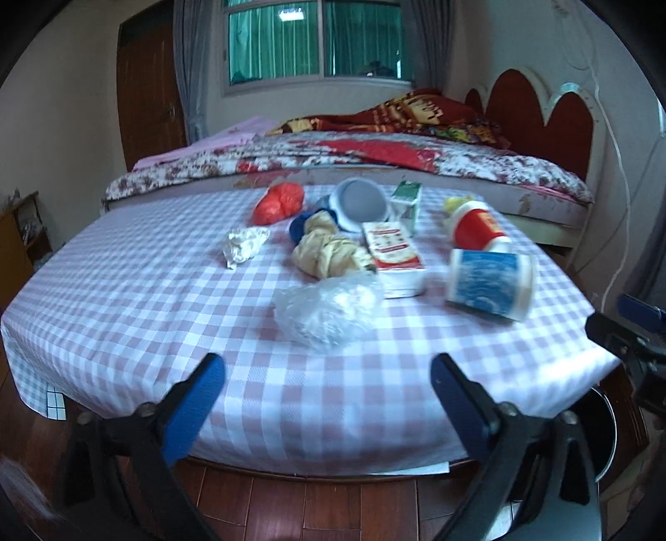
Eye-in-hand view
Q1. How far is the spot at pixel x=212, y=110 from me, looking through this camera, in cm? Roughly is fine. Just the number.
A1. 163

Q2. Of the spot at pixel x=113, y=313 and the spot at pixel x=232, y=455, which lies nearer to the camera?
A2. spot at pixel x=232, y=455

Q3. What's the z-distance of the spot at pixel x=295, y=231 from the camera, in cm? Roughly is fine. Just the number.
A3. 32

Q4. depth of the spot at pixel x=511, y=152
Measure in cm. Roughly is fine. Just the number.
A4. 101

Q5. I'd like the distance from the camera to the spot at pixel x=289, y=66. Measure in cm. Roughly is fine. Just the number.
A5. 150

Q6. Can you tell if the spot at pixel x=400, y=234 is more than 60 centimeters away from the camera?
A6. No.

